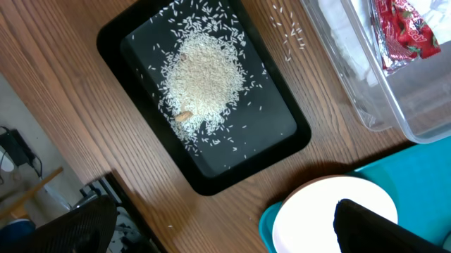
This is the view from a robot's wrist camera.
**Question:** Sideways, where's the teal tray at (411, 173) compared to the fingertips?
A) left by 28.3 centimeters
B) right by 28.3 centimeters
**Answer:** B

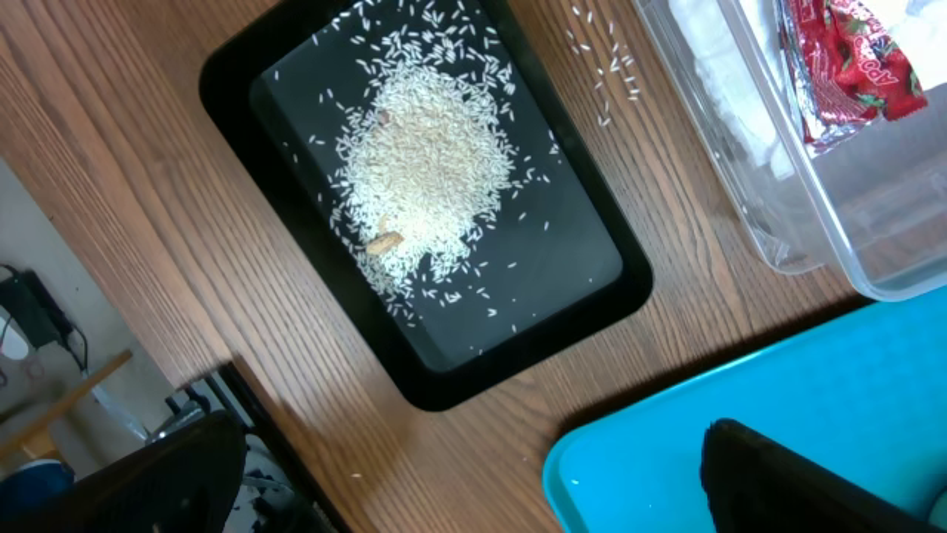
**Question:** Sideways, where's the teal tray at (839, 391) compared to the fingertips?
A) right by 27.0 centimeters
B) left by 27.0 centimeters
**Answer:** A

